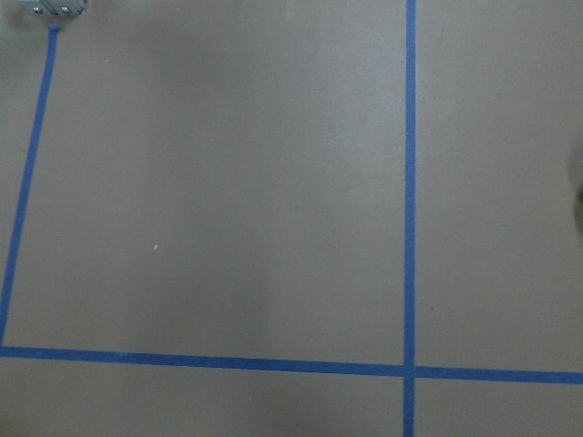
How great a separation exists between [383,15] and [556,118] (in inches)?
8.34

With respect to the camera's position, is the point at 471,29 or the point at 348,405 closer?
the point at 348,405

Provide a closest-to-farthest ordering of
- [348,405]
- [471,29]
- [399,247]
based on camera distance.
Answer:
[348,405] < [399,247] < [471,29]

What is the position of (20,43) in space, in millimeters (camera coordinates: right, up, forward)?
(-303, 194, 467)

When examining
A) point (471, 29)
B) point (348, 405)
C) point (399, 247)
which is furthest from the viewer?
point (471, 29)

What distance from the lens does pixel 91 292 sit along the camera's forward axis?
0.406 meters

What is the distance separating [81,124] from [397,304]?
37.2 centimetres

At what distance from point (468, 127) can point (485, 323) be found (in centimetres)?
19.6

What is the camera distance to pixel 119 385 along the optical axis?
38.7cm

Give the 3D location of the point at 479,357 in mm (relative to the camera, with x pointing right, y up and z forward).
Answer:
(172, -129, 385)

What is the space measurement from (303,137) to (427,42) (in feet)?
0.565

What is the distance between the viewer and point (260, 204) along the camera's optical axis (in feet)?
1.378

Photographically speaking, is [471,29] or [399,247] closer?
[399,247]

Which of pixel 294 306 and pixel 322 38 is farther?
pixel 322 38

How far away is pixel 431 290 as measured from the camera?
39.9cm

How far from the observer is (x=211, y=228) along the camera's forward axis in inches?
16.37

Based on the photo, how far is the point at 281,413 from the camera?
378 millimetres

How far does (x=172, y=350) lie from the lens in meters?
0.392

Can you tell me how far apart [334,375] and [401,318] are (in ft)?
0.267

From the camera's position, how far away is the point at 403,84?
17.49 inches

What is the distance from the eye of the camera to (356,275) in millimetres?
403

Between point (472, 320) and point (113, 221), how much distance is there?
0.360 m

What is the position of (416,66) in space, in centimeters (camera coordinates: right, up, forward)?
(13.4, 16.1, 44.8)
